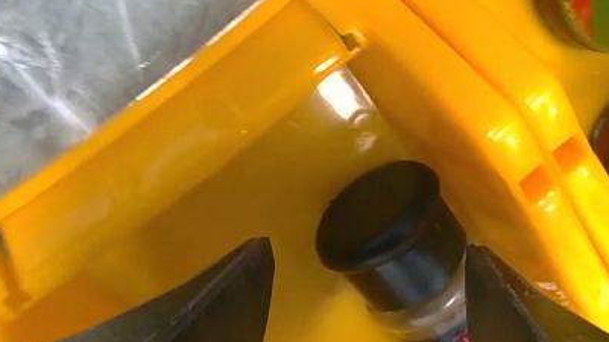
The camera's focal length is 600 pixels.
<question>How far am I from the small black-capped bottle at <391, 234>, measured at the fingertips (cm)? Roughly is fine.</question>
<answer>About 1 centimetre straight-line.</answer>
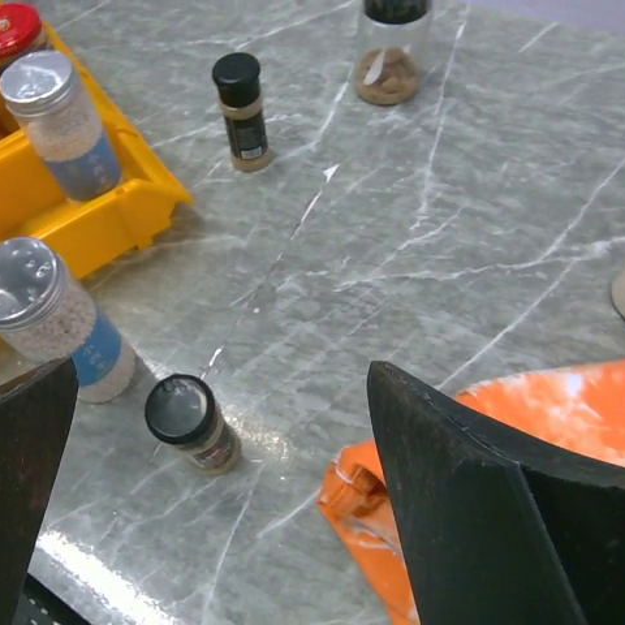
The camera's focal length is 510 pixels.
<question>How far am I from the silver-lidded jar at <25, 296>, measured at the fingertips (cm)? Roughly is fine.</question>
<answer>About 18 centimetres straight-line.</answer>
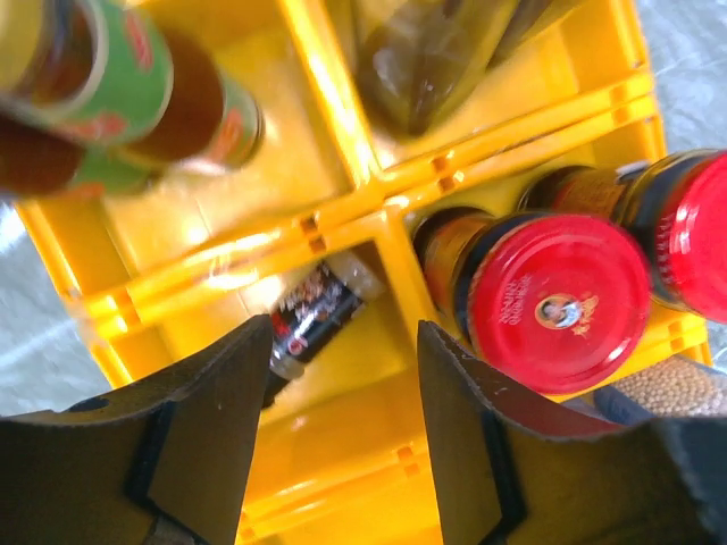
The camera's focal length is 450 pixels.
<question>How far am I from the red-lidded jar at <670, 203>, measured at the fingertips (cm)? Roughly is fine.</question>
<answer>About 12 centimetres straight-line.</answer>
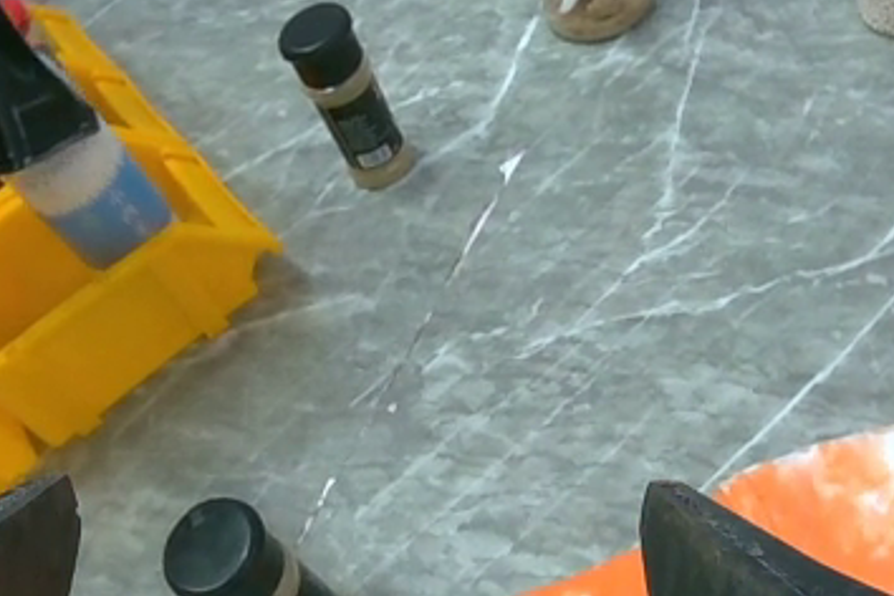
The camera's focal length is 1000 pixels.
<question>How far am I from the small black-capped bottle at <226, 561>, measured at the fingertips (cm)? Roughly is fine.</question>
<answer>About 22 centimetres straight-line.</answer>
